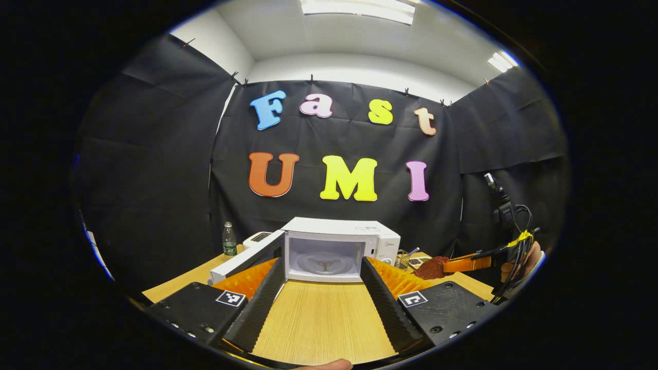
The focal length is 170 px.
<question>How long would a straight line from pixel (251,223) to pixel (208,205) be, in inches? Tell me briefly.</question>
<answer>About 11.8 in, straight-line.</answer>
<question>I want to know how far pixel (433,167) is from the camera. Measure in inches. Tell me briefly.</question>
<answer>I'd say 36.5 in.</answer>
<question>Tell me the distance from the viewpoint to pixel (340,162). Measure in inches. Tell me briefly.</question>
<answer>About 37.3 in from the camera.</answer>
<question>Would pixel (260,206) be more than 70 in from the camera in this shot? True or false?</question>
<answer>False.</answer>
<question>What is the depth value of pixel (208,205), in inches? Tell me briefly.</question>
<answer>Close to 31.4 in.</answer>
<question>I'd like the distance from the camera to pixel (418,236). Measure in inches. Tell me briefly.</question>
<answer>Its depth is about 35.4 in.</answer>
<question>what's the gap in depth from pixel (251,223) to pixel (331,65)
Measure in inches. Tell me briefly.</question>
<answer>It's 7.9 in deeper.</answer>
